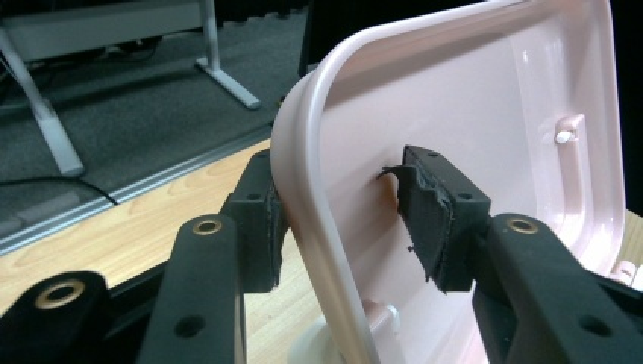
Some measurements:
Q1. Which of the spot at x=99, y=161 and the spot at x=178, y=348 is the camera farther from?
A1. the spot at x=99, y=161

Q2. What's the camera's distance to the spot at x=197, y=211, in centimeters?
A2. approximately 33.5 centimetres

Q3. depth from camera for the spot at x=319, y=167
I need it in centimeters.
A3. approximately 8.1 centimetres

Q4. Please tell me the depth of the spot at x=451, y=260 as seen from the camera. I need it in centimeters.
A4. approximately 8.4 centimetres

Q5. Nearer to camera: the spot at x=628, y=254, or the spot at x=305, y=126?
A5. the spot at x=305, y=126

